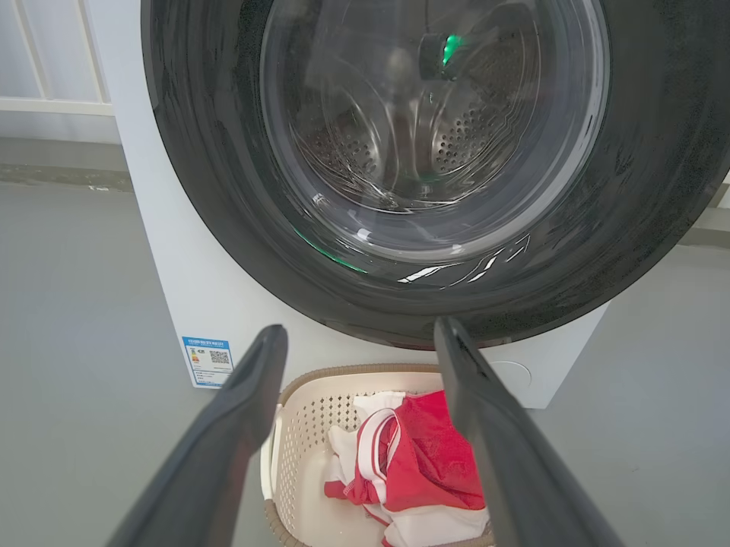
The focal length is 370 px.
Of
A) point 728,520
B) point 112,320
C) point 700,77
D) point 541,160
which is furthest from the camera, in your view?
point 112,320

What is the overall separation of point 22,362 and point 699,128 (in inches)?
36.48

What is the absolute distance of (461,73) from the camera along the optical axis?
1.079 ft

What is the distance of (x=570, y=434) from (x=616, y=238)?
380 mm

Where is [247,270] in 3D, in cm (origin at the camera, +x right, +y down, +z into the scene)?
(-12.6, -0.4, 40.1)

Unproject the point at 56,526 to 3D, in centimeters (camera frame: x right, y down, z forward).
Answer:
(-36.5, 30.1, 42.9)

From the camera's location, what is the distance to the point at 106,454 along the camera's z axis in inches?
19.88

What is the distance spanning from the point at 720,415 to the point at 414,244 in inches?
25.80

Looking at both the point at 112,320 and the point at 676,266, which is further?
the point at 676,266

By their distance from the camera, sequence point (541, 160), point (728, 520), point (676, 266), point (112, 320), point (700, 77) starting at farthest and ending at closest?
point (676, 266) > point (112, 320) > point (728, 520) > point (541, 160) > point (700, 77)

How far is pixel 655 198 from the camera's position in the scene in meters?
0.303

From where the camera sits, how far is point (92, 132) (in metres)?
1.052

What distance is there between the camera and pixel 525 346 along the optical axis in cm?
51.1

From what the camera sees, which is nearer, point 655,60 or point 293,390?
point 655,60

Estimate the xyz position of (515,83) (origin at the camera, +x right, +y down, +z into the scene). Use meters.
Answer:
(0.138, -0.174, 0.329)

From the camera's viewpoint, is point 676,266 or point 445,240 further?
point 676,266

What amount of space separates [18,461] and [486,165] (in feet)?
2.297

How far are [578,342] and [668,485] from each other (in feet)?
0.827

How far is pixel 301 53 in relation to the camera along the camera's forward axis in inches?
12.76

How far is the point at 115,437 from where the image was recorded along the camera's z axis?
524 millimetres

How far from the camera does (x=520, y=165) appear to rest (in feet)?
1.218

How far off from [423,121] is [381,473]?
36.3 cm

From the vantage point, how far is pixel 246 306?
0.477 m
